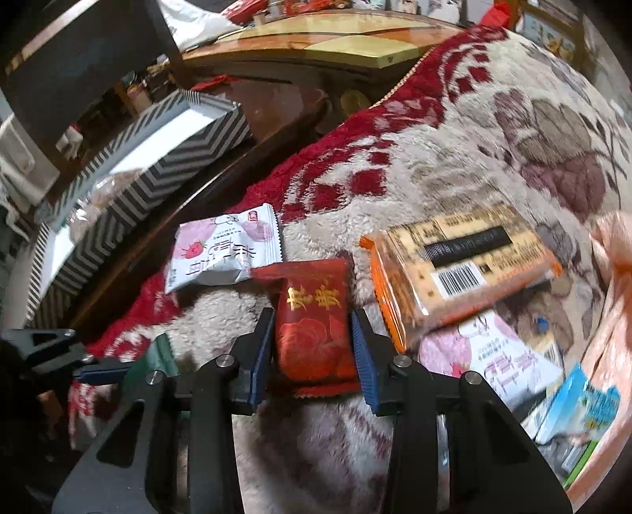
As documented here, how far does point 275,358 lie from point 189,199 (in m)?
0.154

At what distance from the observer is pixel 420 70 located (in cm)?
23.0

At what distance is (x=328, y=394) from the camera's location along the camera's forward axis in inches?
3.60

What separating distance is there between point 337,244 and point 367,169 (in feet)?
0.235

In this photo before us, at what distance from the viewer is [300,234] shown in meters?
0.158

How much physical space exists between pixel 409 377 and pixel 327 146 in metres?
0.201

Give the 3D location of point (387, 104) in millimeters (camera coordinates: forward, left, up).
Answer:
(239, -89, 183)

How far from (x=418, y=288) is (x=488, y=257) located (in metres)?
0.046

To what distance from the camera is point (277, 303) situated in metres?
0.113

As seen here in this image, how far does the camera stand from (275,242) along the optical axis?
0.485 ft

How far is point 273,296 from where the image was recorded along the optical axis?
0.376 feet

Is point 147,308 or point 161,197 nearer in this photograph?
point 147,308

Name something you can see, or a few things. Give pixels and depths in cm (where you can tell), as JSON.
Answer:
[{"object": "zigzag-striped box", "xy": [157, 174], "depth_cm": 16.3}, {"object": "white strawberry packet", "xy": [224, 248], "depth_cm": 13.6}, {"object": "orange cracker pack", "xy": [458, 269], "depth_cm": 10.2}, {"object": "peach plastic bag", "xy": [608, 316]}, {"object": "light blue packet", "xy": [584, 407]}]

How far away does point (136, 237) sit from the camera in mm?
173

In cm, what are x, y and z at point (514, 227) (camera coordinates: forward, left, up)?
(11.0, -12.3, 1.9)

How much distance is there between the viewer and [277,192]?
18.9cm

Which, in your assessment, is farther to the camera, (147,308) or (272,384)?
(147,308)

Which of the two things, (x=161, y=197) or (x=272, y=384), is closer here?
(x=272, y=384)
